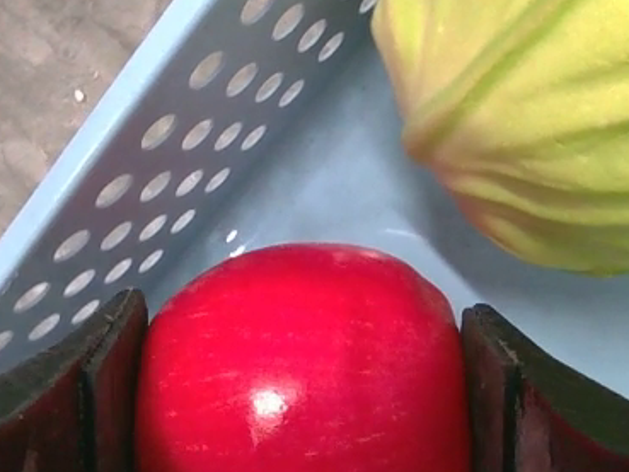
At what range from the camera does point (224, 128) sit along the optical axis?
0.147 m

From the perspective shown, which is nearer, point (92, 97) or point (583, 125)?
point (583, 125)

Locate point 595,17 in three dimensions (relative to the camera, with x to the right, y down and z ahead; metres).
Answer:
(0.038, -0.030, 0.089)

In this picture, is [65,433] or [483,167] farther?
[483,167]

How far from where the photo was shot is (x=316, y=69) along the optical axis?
0.538ft

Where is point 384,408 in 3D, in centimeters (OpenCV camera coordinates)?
(1.2, 2.9, 11.1)

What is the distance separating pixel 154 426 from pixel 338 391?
3.2 centimetres

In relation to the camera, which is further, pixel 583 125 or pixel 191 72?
pixel 191 72

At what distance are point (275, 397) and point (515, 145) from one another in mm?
55

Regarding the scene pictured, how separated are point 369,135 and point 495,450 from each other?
0.317 feet

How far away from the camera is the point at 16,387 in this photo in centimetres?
9.5

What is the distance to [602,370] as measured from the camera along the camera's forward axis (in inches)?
6.93

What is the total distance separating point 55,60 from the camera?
206 mm

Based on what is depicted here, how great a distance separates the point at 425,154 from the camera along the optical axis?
0.399 ft

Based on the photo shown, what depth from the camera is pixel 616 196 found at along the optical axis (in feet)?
0.323

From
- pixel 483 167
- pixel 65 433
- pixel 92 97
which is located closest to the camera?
pixel 65 433

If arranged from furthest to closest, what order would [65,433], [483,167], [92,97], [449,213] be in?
[92,97]
[449,213]
[483,167]
[65,433]

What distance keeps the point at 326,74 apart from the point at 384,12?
54 millimetres

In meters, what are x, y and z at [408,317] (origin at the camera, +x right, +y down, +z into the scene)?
(0.017, 0.015, 0.122)

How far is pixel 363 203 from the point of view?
0.185 meters

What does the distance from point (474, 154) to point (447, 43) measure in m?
0.019

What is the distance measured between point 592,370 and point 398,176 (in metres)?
0.074

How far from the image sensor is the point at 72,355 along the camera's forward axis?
0.354 ft
